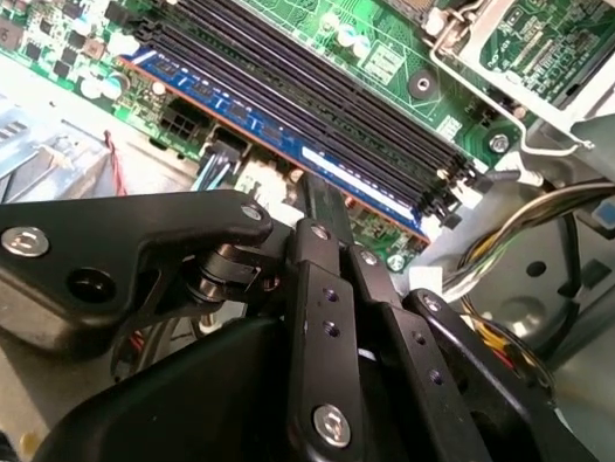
The ram at <275, 130> sits 18.1 cm from the camera.
The processor socket at <554, 19> sits 17.6 cm from the camera.
The point at <221, 30> sits 17.2 cm from the camera.
